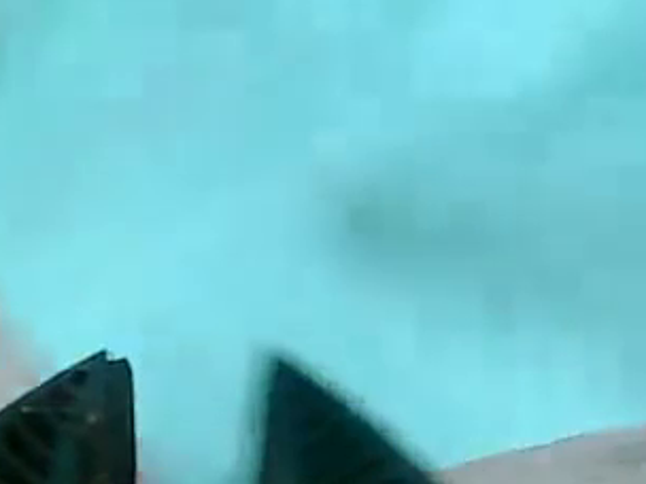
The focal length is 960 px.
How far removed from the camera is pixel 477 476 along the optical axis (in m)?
0.203

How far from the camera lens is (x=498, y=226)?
0.542 feet

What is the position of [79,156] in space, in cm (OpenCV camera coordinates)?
(-4.0, -1.4, 15.7)

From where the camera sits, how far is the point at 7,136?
0.155m

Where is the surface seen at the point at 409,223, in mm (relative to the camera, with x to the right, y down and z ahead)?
(14, -3, 165)

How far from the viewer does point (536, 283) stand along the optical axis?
0.172m

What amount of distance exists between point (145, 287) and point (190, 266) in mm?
10

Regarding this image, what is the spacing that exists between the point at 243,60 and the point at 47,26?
0.099 ft

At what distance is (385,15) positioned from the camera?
0.144 metres

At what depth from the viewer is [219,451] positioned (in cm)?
19.9

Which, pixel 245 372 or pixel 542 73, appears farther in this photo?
pixel 245 372

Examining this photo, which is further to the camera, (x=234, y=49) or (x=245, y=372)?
(x=245, y=372)

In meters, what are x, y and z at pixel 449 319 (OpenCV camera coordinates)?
(0.022, 0.014, 0.178)

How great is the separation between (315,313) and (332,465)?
0.230 feet

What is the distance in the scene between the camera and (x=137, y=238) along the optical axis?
167 mm

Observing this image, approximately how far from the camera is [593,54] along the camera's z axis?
148 mm

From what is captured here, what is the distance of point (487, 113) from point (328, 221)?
0.031 metres

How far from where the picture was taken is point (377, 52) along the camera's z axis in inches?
5.79

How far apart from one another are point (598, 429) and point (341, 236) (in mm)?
67
